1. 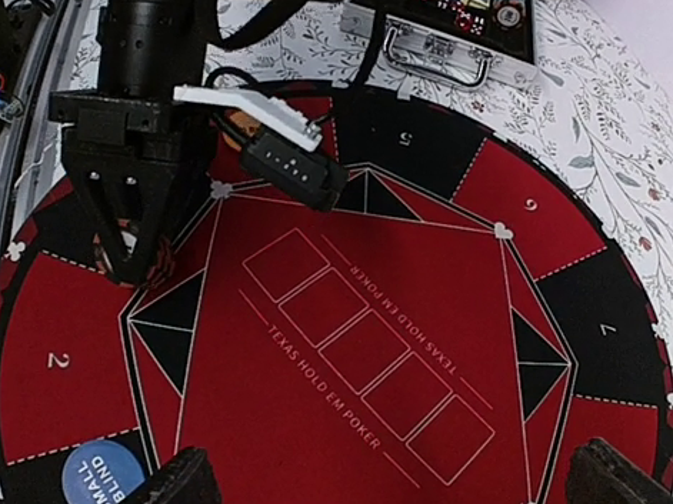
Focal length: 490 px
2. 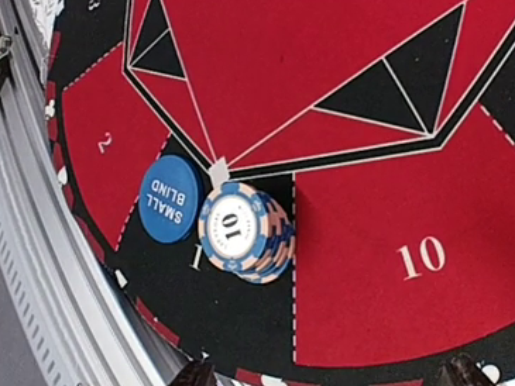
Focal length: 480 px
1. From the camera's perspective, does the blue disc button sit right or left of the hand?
Left.
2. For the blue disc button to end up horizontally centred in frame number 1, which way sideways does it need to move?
Right.
